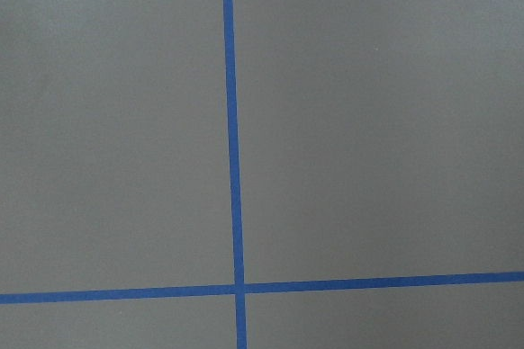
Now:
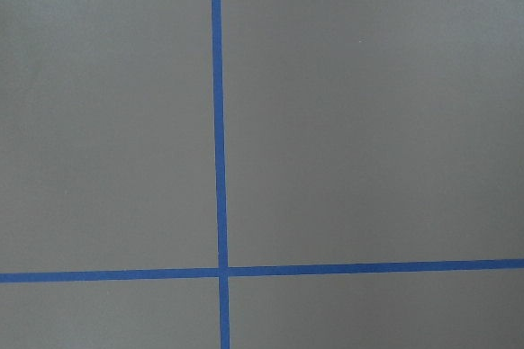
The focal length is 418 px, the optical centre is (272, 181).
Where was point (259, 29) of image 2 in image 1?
[273, 38]
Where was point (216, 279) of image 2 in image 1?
[232, 296]
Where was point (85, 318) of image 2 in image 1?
[96, 339]
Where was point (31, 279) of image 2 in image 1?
[40, 299]
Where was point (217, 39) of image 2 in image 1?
[230, 48]
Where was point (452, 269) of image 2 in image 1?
[476, 282]
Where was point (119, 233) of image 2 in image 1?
[131, 250]
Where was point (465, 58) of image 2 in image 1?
[484, 64]
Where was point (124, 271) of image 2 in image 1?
[137, 289]
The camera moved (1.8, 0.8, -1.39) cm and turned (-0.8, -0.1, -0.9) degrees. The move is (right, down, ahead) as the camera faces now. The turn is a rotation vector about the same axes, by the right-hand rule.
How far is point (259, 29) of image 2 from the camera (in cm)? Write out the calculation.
Match in image 1: (273, 38)
Lens distortion: small
With the camera's turn undone = (273, 38) rotated by (0.8, 0.1, 0.9) degrees = (276, 31)
Parallax in x = 276 - 259 = 17 px
Pixels from centre = 276 - 272 = 4 px
Depth = (focal length * move right - pixels from centre * move ahead) / parallax = (418 * 1.8 - 4 * (-1.39)) / 17 = (752.4 - (-5.56)) / 17 = 757.96 / 17 = 44.6 cm
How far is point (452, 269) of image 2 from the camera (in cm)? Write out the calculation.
Match in image 1: (476, 282)
Lens distortion: small
With the camera's turn undone = (476, 282) rotated by (0.8, 0.1, 0.9) degrees = (475, 279)
Parallax in x = 475 - 452 = 23 px
Pixels from centre = 475 - 272 = 203 px
Depth = (focal length * move right - pixels from centre * move ahead) / parallax = (418 * 1.8 - 203 * (-1.39)) / 23 = (752.4 - (-282.17)) / 23 = 1034.57 / 23 = 45.0 cm
